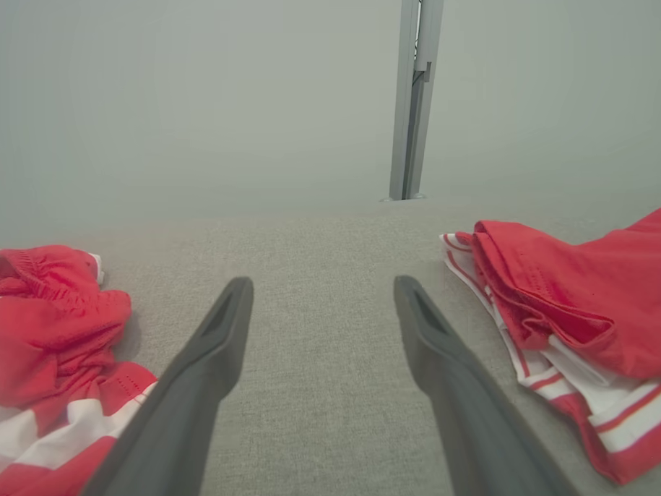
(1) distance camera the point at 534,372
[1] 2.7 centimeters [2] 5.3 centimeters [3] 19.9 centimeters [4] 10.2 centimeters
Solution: [3]
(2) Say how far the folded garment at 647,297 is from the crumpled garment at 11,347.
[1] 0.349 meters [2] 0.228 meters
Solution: [1]
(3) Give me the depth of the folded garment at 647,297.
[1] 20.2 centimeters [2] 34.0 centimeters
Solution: [1]
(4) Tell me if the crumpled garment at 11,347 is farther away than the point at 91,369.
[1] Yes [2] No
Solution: [2]
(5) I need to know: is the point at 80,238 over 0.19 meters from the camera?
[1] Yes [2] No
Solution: [1]
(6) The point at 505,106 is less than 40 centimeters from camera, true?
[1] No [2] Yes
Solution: [1]
